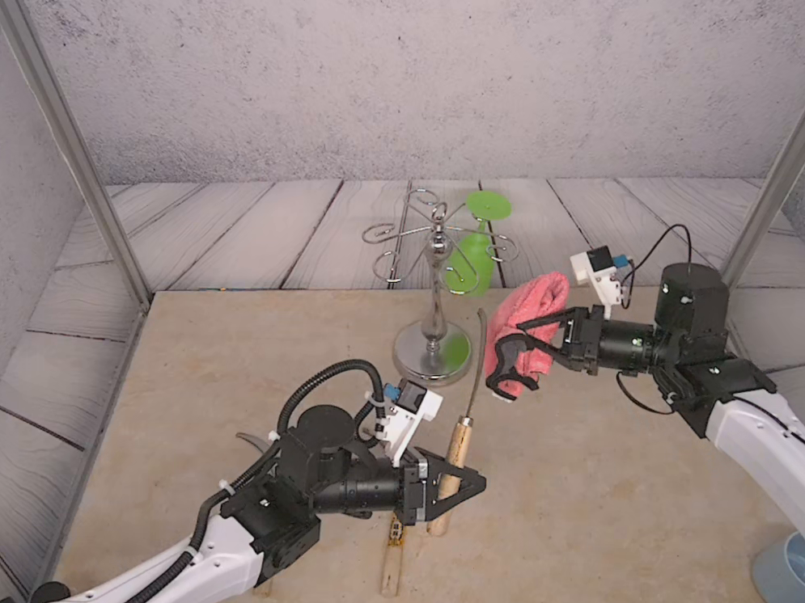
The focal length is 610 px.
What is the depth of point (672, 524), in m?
0.93
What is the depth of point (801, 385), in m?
1.04
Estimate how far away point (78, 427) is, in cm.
103.9
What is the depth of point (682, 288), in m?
0.62
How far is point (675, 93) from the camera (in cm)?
96.0
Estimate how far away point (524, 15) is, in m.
0.88
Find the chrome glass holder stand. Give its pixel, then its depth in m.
(434, 347), 1.114 m
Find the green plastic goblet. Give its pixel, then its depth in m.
(475, 253), 1.007 m
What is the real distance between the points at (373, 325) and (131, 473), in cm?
49.5
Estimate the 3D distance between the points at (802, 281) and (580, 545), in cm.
59.4
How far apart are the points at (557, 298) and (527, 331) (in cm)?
5.6
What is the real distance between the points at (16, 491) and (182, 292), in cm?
51.7
